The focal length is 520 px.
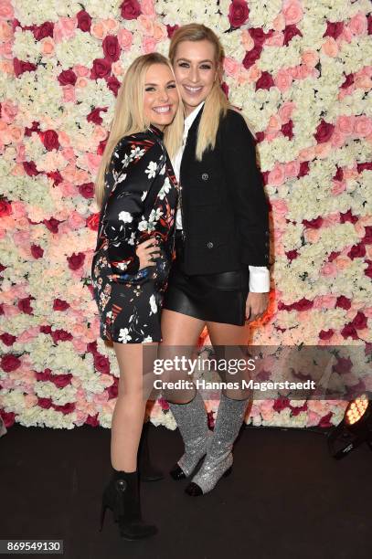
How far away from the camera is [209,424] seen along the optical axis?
355 cm

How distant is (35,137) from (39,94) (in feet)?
0.80

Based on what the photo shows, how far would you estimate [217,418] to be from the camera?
9.59ft

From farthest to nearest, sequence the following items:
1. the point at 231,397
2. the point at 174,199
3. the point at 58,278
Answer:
the point at 58,278
the point at 231,397
the point at 174,199

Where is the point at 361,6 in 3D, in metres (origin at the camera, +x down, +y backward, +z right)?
(-1.49, -2.86, 0.96)

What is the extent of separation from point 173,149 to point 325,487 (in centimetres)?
204

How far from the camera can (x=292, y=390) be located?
3.57 m

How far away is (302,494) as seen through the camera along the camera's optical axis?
2910mm

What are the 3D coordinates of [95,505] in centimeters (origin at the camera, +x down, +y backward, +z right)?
(121, -280, -48)

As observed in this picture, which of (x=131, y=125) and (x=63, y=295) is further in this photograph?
(x=63, y=295)

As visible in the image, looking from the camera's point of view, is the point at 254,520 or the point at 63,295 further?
the point at 63,295

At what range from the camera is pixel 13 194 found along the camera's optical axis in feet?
10.5

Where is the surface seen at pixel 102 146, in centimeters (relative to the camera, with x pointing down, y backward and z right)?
(-78, -309, -49)

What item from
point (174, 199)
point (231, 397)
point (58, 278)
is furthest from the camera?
point (58, 278)

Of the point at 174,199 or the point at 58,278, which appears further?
the point at 58,278

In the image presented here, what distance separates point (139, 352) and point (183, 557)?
1014 millimetres

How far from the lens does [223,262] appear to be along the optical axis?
248 cm

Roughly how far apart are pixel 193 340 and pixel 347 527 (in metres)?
1.23

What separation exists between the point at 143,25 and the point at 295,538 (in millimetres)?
2797

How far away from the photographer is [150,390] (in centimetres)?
256

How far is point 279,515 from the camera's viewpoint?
108 inches

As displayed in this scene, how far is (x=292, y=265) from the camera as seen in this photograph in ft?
10.9

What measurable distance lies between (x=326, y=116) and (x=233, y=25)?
2.41 ft
